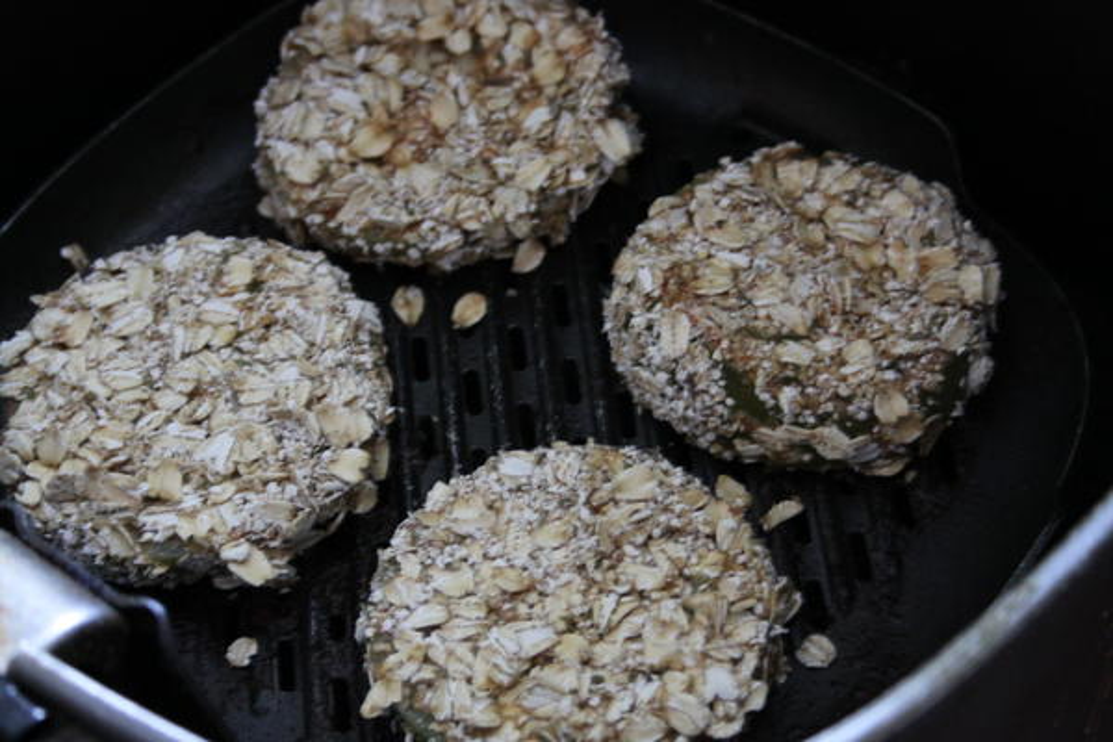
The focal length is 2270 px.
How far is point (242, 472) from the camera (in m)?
0.418
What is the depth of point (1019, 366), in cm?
44.9
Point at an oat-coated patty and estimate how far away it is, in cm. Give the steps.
Position in the image: (805, 310)
Opposite edges: (605, 303), (991, 318)
Size in the image = sqrt((991 - 605)**2 + (318 - 303)**2) = 386 px
Real size ~ 7.3 cm
Depth = focal length * real size / size in the image = 2270 * 7.3 / 386 = 42.9 cm
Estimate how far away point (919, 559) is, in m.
0.430
